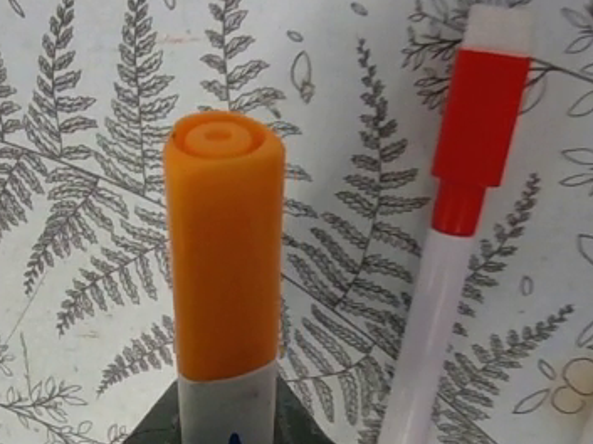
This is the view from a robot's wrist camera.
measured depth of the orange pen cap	0.08 m
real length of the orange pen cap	0.03 m
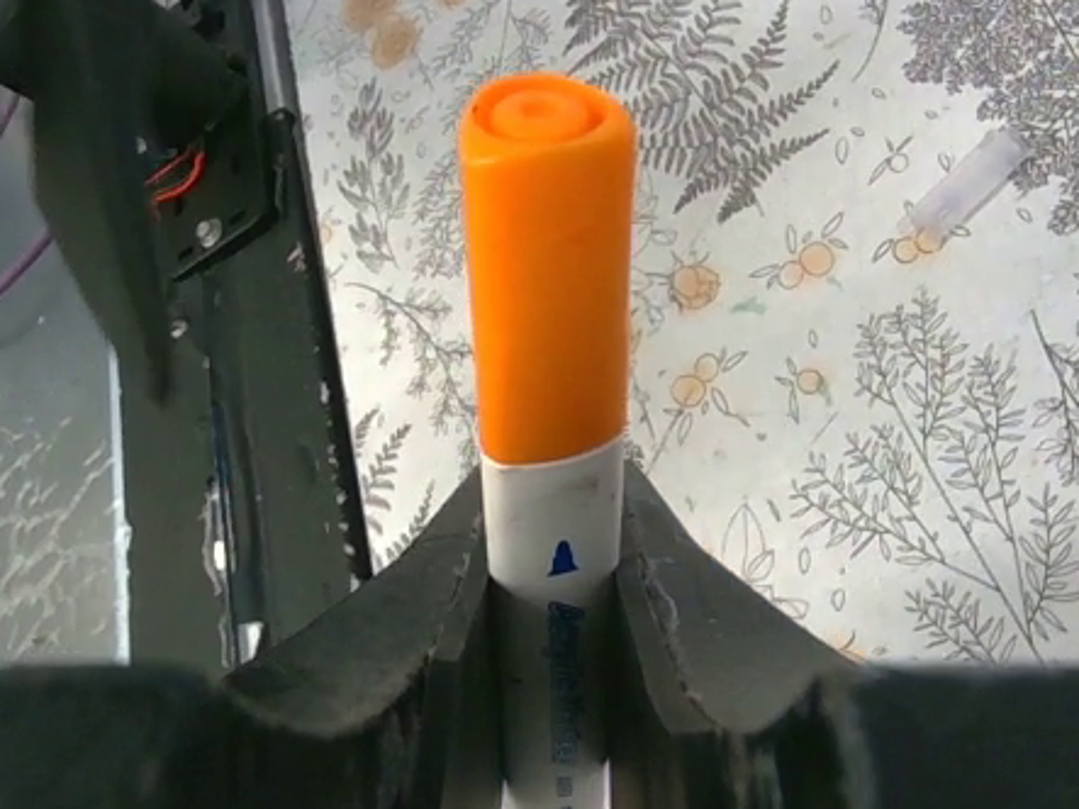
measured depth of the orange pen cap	0.08 m
